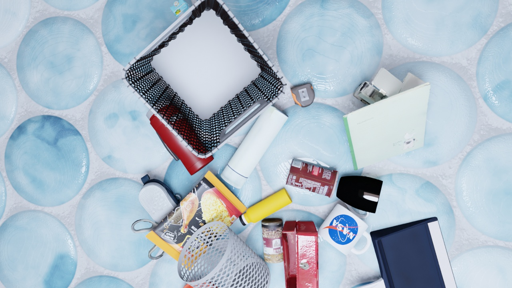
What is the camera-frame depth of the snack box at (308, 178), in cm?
93.4
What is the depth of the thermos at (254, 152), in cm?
95.4
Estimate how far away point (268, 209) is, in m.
0.945
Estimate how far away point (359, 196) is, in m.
0.881
